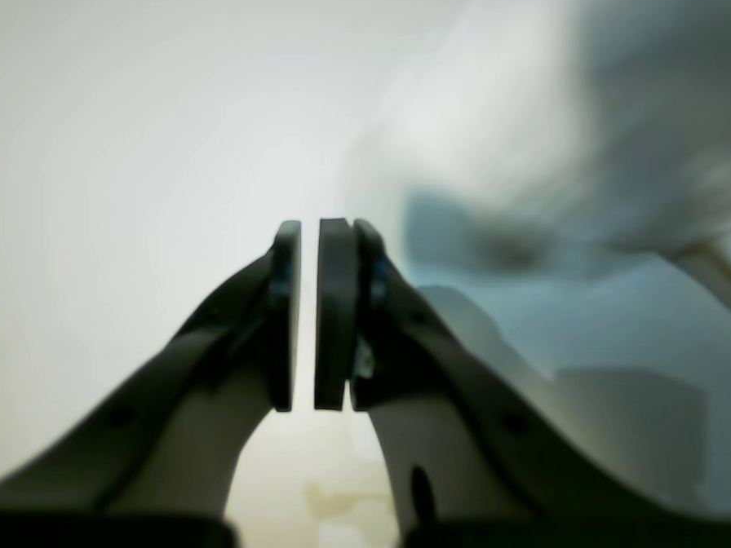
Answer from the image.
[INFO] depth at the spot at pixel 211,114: 20.3cm
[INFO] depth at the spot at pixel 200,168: 20.4cm
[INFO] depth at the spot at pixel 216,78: 20.2cm
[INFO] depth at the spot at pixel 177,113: 20.5cm
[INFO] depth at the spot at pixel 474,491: 6.2cm
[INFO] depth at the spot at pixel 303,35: 19.4cm
